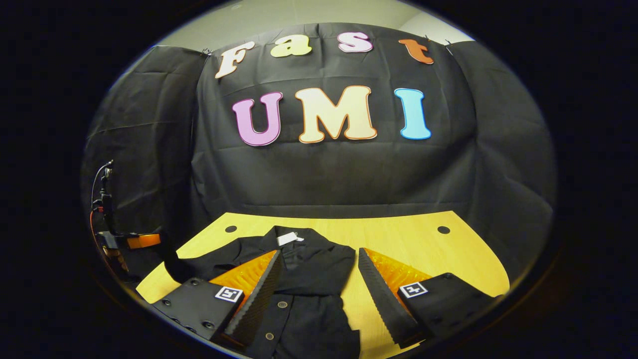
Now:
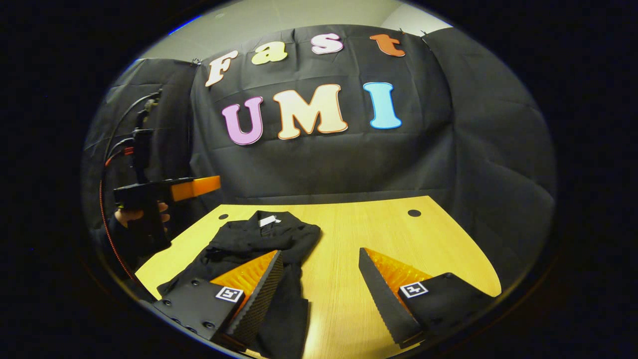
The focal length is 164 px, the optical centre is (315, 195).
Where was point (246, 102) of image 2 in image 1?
[262, 98]
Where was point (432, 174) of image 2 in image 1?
[453, 188]
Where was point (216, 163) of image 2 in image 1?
[221, 165]
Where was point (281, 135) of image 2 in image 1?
[302, 138]
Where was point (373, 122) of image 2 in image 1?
[403, 131]
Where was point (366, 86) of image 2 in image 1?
[397, 91]
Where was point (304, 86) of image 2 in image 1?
[330, 85]
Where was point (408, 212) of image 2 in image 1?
[438, 229]
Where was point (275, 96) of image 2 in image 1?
[297, 94]
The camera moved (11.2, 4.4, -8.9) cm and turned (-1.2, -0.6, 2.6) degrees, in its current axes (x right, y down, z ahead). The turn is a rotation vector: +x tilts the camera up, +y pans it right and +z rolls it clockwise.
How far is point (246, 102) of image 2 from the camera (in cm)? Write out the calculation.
In image 1: (262, 98)
Lens distortion: too large to triangulate
Depth: about 76.1 cm
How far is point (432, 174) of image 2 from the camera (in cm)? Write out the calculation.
In image 1: (453, 188)
Lens distortion: too large to triangulate
Depth: about 77.7 cm
